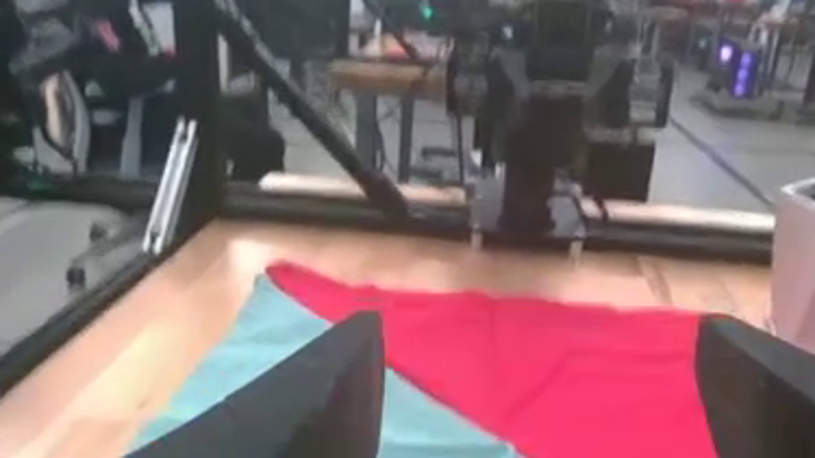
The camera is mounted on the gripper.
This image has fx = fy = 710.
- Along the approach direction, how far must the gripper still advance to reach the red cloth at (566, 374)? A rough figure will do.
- about 14 inches
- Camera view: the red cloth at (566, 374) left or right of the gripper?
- right
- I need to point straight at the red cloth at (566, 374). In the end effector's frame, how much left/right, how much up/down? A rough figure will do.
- right: 3 inches, down: 9 inches
